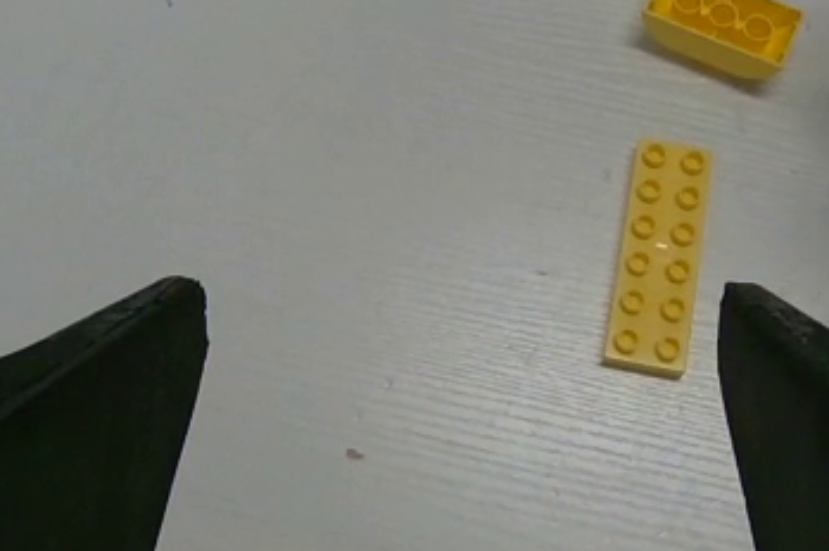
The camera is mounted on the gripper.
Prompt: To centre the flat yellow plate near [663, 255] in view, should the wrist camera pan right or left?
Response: right

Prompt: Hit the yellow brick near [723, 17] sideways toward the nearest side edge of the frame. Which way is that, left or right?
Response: right

